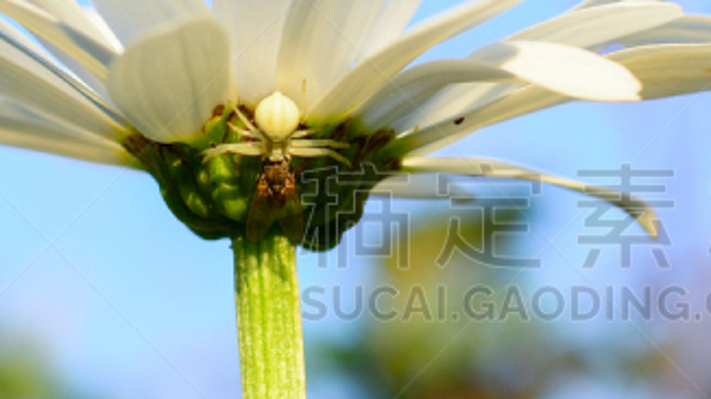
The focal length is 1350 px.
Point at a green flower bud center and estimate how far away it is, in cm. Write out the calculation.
Position in the image: (269, 175)
Endpoints: (140, 164), (393, 173)
Size in the image = √((393 − 140)² + (173 − 164)²) = 253 px
True size ≈ 1.7 cm
Depth = focal length × true size ÷ size in the image = 1350 × 1.7 ÷ 253 = 9.1 cm
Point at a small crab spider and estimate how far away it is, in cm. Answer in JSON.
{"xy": [278, 147], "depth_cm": 9.0}
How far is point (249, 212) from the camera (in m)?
0.088
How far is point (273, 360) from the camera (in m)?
0.080
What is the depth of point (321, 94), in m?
0.091
